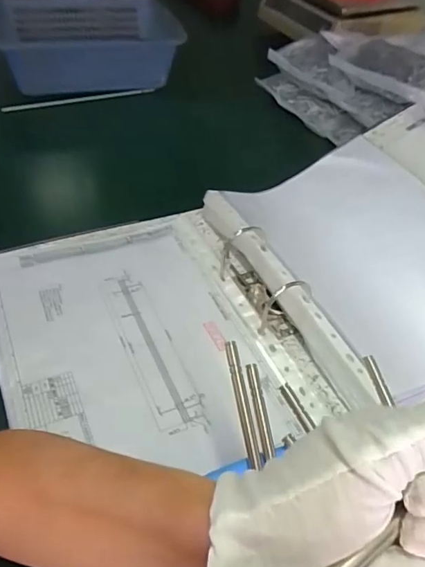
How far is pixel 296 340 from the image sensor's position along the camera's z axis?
45.4 centimetres

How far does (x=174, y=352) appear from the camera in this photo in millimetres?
425

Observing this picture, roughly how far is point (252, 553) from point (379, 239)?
0.439 m

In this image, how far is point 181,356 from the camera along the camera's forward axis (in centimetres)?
42.4

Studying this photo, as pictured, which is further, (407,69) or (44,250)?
(407,69)

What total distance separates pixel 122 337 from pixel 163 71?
491 mm

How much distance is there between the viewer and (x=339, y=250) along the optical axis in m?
0.550

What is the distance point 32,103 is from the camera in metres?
0.700

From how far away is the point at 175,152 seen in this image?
2.460ft

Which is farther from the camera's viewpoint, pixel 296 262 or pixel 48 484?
pixel 296 262

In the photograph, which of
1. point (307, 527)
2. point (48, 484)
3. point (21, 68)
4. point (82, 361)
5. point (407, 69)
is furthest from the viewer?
point (21, 68)

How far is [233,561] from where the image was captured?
0.525 feet

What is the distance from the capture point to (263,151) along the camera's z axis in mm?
734

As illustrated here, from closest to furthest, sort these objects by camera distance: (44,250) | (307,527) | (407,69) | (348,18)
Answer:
(307,527) < (44,250) < (407,69) < (348,18)

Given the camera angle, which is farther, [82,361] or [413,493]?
[82,361]

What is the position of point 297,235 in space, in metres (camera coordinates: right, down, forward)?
(0.104, -0.059, 0.568)

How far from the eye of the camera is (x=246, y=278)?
503 millimetres

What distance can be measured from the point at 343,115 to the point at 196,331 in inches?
17.89

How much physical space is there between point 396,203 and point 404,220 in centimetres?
2.3

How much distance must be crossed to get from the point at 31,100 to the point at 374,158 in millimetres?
507

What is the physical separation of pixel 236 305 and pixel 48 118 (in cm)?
45.8

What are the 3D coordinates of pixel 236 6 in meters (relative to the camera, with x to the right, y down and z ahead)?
(0.053, -0.619, 1.037)

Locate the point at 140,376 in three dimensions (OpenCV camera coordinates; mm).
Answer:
(-62, 79, 399)
